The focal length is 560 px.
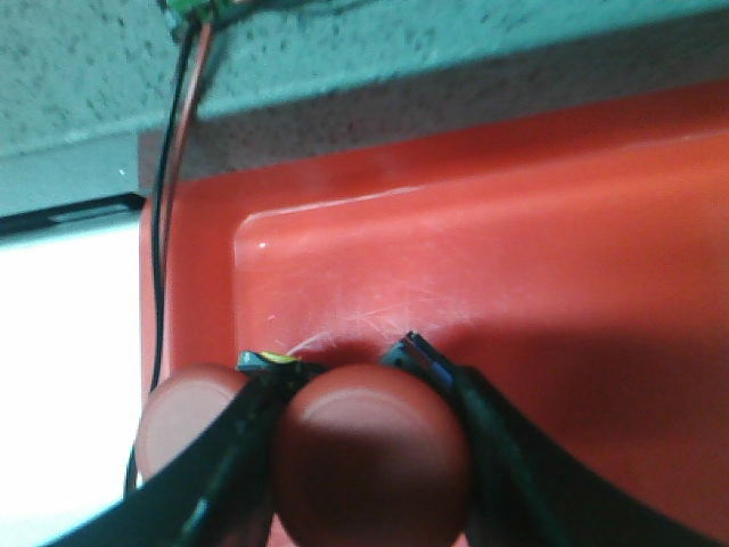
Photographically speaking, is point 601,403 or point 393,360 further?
point 601,403

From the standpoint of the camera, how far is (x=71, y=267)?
0.256 m

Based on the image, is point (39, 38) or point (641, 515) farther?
point (39, 38)

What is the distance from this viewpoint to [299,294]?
222 millimetres

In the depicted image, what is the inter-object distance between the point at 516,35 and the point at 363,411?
0.086 meters

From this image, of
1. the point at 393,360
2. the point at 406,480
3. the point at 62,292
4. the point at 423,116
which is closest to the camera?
the point at 406,480

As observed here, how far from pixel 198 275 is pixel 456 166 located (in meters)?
0.105

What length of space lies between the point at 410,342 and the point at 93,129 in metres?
0.097

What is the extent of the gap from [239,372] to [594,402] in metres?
0.118

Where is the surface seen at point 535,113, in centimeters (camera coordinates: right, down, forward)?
(4.8, -4.0, 15.4)

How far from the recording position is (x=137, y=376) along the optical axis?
0.239 meters

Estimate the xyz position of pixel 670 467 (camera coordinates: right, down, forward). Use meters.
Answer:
(0.098, 0.066, 0.179)

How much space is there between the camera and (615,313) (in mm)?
191

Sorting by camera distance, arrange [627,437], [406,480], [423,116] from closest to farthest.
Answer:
[406,480], [423,116], [627,437]

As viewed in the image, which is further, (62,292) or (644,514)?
(62,292)

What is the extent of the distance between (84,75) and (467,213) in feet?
0.432

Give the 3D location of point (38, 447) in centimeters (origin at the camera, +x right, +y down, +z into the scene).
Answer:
(-14.0, 8.1, 24.6)

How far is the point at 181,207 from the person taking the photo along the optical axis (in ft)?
0.691

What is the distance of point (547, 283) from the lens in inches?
7.82

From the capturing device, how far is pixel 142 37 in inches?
5.77

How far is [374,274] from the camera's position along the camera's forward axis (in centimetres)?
21.6

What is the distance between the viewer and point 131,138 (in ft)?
0.482

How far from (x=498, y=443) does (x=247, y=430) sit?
0.039 m
